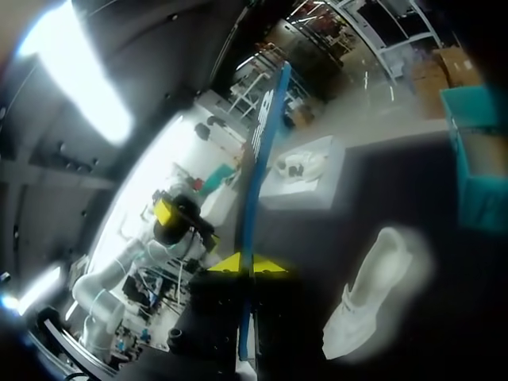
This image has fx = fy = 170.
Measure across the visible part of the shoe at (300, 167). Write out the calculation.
True span ≈ 12.4 cm
Endpoints: (300, 152), (301, 180)
Apparent span = √((301 − 300)² + (180 − 152)²) = 28 px
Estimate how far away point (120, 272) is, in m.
0.376
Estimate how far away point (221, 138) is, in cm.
475.3
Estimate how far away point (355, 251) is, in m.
0.344
